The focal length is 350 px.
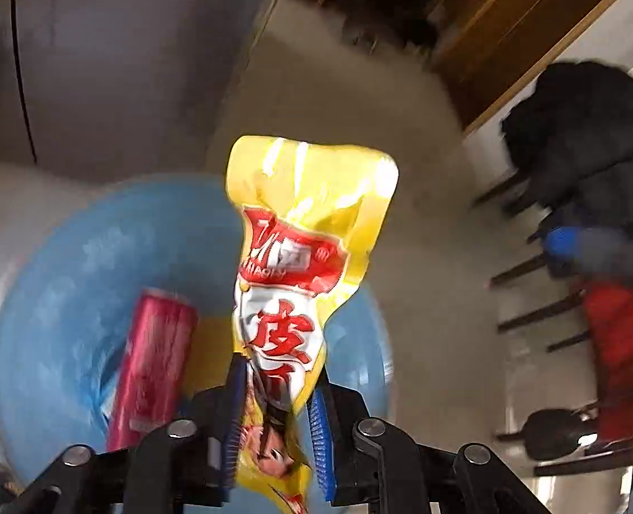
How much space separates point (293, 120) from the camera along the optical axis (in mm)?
1114

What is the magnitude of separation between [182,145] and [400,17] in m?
2.58

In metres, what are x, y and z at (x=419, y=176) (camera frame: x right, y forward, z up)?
(0.415, 1.330, 0.323)

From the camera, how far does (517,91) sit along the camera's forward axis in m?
1.34

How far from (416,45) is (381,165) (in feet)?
8.96

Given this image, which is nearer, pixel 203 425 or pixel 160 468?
pixel 160 468

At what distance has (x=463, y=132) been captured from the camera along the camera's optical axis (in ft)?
5.77

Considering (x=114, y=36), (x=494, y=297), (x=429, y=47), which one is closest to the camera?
(x=114, y=36)

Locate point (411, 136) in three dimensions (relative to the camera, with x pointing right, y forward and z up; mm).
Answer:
(432, 1457, 540)

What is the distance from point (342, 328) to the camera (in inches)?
9.36

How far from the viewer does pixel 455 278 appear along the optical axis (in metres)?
1.16

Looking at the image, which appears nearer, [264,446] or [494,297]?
[264,446]

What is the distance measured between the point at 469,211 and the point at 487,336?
567 mm

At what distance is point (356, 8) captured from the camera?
209.8 centimetres

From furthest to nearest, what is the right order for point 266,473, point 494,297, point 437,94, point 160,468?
point 437,94 > point 494,297 > point 266,473 > point 160,468

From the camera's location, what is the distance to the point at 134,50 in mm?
388

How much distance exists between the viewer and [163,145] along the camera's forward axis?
56.4 centimetres

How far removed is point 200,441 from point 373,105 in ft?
5.14

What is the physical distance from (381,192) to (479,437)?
1.14m

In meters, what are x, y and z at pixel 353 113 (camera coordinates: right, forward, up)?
(0.160, 1.313, 0.580)

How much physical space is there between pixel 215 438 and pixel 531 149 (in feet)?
4.29

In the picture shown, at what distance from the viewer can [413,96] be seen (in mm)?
1710

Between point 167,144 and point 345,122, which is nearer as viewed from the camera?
point 167,144
